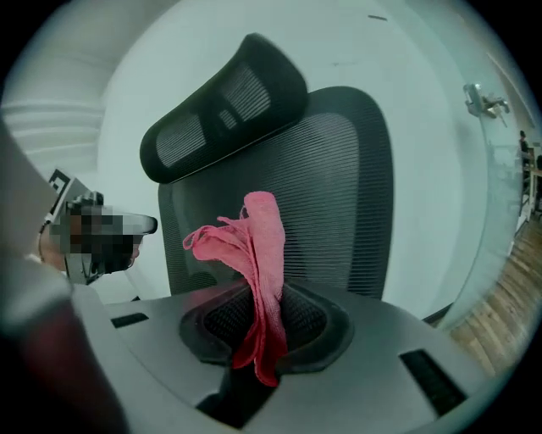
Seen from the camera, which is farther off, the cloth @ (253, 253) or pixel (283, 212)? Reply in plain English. In terms of distance to the camera, between the cloth @ (253, 253) and pixel (283, 212) the larger belongs to pixel (283, 212).
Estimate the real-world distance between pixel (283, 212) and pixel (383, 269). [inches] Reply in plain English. The direct distance between pixel (283, 212) and pixel (383, 269) works out to 5.5in.
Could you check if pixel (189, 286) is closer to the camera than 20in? yes
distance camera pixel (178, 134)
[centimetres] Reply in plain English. Pixel (178, 134) has a depth from the camera of 19.4cm.
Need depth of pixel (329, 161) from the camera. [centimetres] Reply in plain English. The range from the camera to pixel (329, 161) is 14.4cm.
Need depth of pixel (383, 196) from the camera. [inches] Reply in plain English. The z-distance from the camera to pixel (383, 196) is 4.5in.
